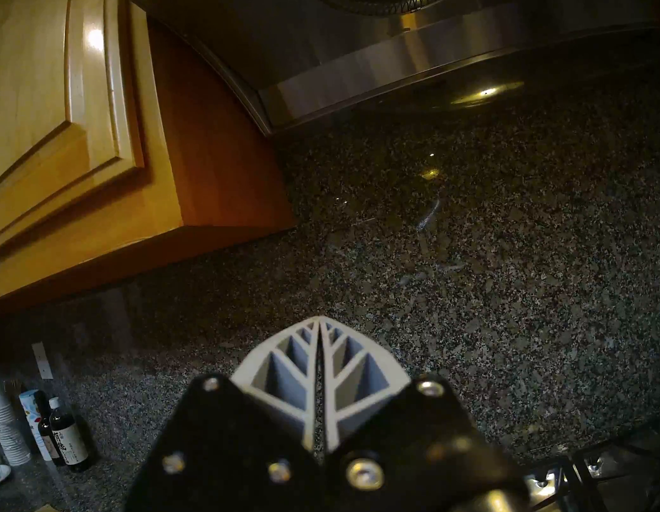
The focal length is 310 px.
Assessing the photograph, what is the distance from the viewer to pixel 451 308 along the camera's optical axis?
1.551 feet

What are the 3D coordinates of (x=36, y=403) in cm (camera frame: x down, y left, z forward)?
(43.4, 83.7, 70.2)

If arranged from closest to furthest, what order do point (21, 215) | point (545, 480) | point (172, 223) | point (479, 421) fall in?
point (172, 223) < point (21, 215) < point (545, 480) < point (479, 421)

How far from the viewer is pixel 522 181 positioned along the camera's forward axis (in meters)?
0.431

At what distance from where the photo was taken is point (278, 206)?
1.548ft

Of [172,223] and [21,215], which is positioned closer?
[172,223]

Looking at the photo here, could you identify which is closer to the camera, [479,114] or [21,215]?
[21,215]

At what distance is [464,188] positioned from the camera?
1.484 ft

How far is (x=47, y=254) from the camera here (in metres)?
0.305

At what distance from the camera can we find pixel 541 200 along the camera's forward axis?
16.81 inches

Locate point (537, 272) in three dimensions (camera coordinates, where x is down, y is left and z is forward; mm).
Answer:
(26, -307, 438)

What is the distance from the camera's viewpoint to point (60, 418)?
65.0 centimetres

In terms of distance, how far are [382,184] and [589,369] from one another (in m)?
0.437

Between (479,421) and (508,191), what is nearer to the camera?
(508,191)

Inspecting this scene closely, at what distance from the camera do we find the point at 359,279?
0.503 m

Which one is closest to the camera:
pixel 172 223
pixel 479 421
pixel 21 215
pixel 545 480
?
pixel 172 223

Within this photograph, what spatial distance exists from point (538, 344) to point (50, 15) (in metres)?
0.801

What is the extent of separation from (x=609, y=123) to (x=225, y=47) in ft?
1.814

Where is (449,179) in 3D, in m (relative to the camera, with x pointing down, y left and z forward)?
(-0.114, -0.182, 0.456)

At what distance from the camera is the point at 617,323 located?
1.349ft

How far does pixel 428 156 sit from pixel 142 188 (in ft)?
1.273

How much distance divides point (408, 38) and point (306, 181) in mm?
259

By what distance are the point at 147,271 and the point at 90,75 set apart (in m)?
0.445
